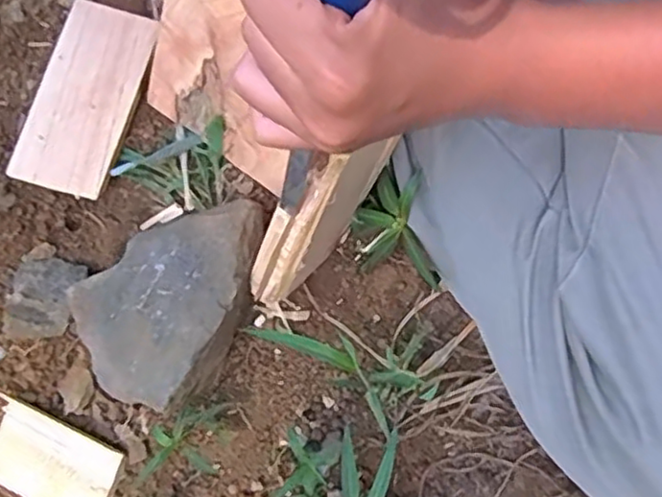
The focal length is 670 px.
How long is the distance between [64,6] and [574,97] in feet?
1.496

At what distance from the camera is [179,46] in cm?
49.9

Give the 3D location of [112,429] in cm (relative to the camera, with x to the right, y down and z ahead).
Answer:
(-17.4, 14.4, 52.5)

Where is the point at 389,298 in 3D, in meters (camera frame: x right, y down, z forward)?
(0.044, 0.039, 0.511)

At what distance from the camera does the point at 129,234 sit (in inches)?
21.66

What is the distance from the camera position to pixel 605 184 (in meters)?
0.309

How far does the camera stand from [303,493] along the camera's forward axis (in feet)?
1.651

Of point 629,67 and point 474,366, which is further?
point 474,366

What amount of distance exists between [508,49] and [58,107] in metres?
0.390

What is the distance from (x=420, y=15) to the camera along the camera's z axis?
0.247 meters

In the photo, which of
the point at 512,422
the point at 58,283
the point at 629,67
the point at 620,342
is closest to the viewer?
the point at 629,67

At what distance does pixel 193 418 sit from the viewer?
0.521 metres

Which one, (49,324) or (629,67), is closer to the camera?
(629,67)

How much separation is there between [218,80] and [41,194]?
0.172 meters

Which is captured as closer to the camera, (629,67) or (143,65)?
(629,67)

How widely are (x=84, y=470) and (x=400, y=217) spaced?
0.313 meters

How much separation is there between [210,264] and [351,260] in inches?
4.58

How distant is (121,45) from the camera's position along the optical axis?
543mm

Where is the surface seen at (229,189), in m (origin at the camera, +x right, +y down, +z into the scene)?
(-0.082, -0.047, 0.536)

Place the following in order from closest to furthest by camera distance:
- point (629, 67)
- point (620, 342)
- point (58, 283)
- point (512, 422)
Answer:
point (629, 67)
point (620, 342)
point (512, 422)
point (58, 283)

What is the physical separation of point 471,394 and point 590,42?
28.6 centimetres

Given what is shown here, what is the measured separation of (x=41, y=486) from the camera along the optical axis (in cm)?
52.0

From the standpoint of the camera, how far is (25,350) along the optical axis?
0.534 m
